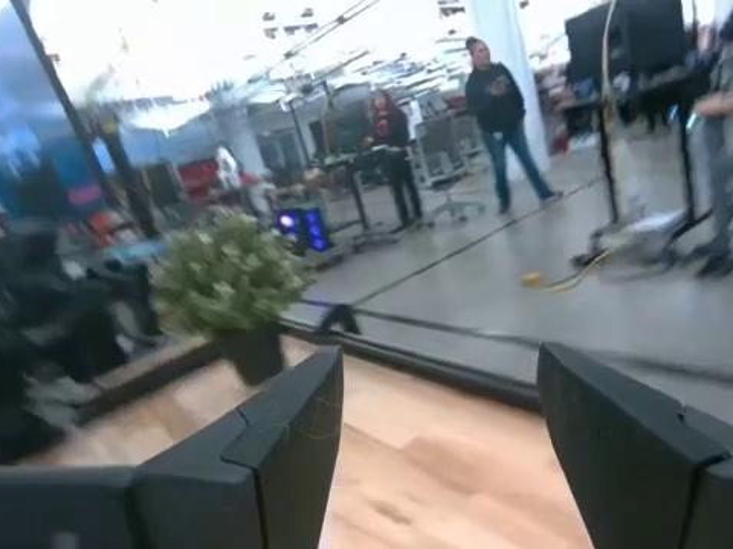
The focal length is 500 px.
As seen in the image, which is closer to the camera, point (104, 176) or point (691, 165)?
point (104, 176)

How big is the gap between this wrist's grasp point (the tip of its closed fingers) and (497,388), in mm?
369

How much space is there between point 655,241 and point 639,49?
3.832 feet

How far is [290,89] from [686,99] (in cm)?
329.7

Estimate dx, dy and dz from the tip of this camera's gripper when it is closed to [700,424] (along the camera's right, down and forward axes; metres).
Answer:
(0.028, 0.001, -0.044)

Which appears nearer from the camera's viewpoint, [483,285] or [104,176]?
[104,176]

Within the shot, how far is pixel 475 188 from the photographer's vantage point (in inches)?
208.60

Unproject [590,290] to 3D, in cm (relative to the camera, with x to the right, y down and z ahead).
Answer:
(130.0, 9.3, 280.4)

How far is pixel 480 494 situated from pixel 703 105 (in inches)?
94.56

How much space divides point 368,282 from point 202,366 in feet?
10.945

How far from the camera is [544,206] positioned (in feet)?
15.653

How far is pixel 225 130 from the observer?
457.8 cm

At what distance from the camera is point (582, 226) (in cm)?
400.4

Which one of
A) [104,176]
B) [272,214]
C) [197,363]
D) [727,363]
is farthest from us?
[272,214]

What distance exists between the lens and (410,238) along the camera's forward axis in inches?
201.00

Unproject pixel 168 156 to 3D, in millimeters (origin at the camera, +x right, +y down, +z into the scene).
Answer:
(-1638, -984, 4217)

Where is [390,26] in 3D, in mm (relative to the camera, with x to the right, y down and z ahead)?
(231, -2361, 4710)

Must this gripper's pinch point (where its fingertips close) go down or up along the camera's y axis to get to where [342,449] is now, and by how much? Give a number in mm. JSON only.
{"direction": "down", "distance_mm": 140}

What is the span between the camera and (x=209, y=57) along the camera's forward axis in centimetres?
435.7

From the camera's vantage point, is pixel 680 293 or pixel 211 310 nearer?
pixel 211 310

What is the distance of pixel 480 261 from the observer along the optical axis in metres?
3.906

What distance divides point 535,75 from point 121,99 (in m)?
3.666

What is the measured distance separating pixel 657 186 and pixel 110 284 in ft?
13.519

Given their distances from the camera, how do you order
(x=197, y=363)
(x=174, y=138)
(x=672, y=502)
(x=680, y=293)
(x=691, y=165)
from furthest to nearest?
(x=174, y=138) → (x=691, y=165) → (x=680, y=293) → (x=197, y=363) → (x=672, y=502)

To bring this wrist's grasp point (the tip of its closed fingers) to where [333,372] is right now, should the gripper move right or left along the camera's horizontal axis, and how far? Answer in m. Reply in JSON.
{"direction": "left", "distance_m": 0.023}

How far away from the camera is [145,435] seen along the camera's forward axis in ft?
1.953

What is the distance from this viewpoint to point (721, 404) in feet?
5.361
